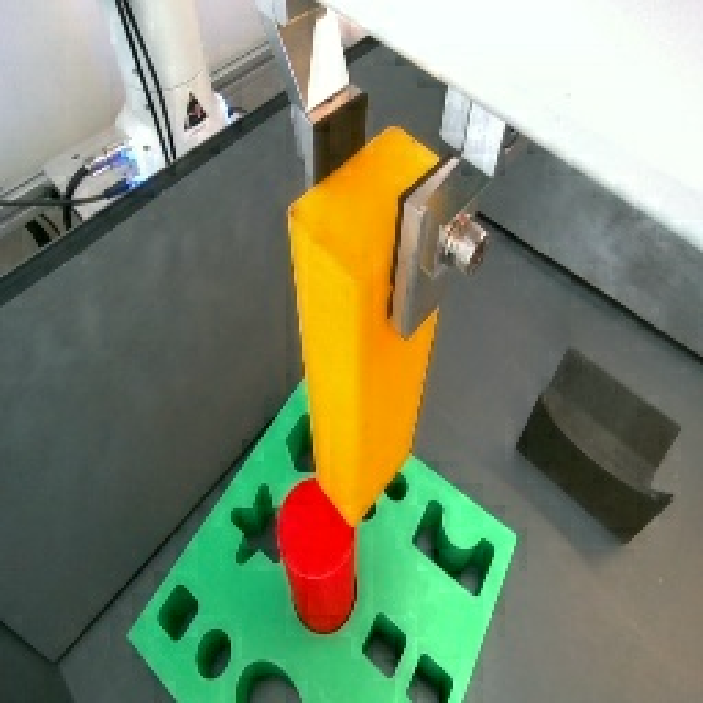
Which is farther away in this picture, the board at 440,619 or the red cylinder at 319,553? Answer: the board
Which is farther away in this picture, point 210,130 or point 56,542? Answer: point 210,130
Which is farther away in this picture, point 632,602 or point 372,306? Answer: point 632,602
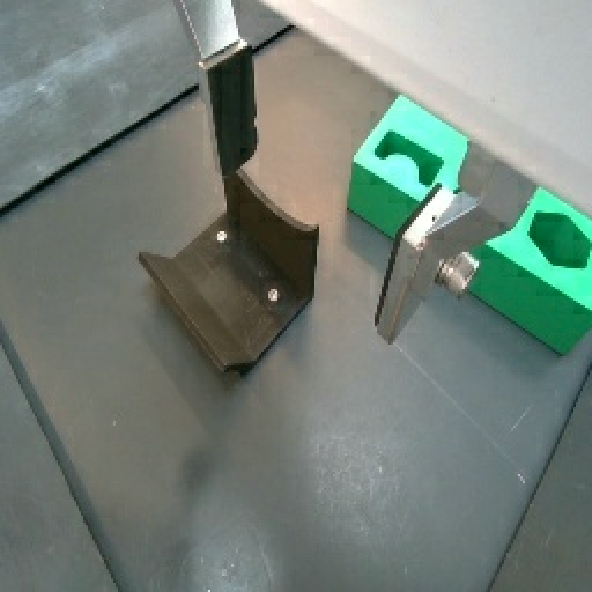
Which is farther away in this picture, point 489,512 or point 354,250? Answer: point 354,250
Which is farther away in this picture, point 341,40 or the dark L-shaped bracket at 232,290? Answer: the dark L-shaped bracket at 232,290
